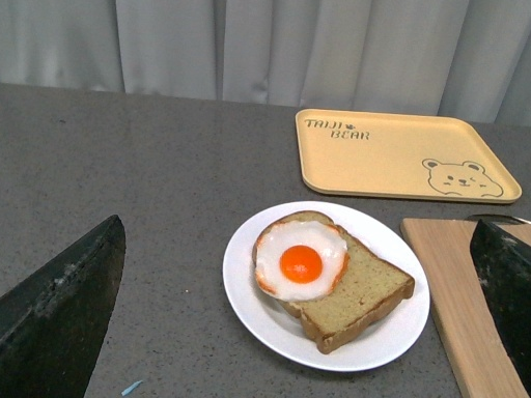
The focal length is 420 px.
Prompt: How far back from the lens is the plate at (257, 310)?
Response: Roughly 37.4 centimeters

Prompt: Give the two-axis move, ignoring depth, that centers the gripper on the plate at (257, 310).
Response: Left: 0.9 centimeters / down: 24.2 centimeters

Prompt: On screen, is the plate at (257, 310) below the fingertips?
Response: Yes

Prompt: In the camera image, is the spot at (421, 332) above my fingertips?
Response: No

